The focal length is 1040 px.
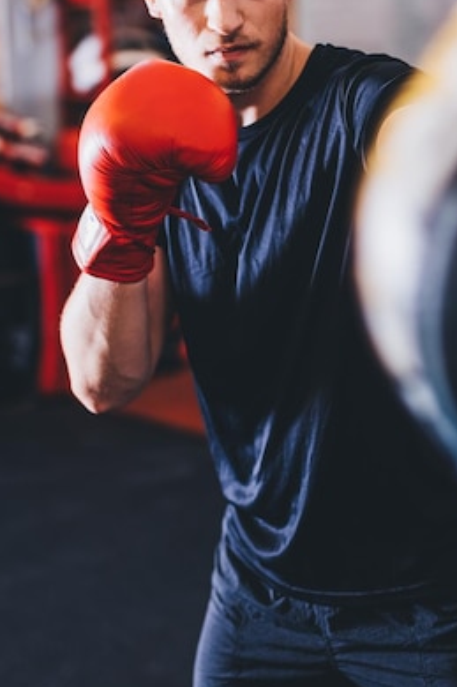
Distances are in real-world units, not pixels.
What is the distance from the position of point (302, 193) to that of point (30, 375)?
2.93 m

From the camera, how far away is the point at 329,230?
1039 mm

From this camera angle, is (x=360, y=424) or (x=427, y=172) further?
(x=360, y=424)

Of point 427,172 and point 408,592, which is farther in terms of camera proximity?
point 408,592

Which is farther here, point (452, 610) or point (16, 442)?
point (16, 442)

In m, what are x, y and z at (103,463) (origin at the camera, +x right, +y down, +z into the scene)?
(-0.39, 0.37, 3.27)

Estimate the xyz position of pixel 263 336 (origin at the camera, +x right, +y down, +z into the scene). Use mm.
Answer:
(37, -8, 1093)

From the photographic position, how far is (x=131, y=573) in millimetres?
2542

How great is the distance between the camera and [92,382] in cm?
115

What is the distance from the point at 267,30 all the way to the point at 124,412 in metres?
2.83

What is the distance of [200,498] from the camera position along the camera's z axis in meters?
2.95

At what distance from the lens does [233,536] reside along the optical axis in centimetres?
120

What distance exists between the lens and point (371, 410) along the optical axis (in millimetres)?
1060

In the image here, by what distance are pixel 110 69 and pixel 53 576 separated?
201cm

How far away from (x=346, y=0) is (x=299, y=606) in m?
5.03

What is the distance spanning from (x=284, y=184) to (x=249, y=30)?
0.16m

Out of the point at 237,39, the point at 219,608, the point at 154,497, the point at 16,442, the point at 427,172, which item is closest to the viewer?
the point at 427,172

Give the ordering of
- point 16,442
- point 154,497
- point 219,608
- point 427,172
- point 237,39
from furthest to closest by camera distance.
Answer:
point 16,442 > point 154,497 > point 219,608 > point 237,39 > point 427,172

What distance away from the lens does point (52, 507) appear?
2952 mm

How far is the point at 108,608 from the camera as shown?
2.38 metres

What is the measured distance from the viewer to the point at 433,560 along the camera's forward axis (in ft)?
3.43

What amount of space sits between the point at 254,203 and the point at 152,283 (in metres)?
0.17

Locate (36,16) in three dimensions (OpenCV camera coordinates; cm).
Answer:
(-84, -142, 451)
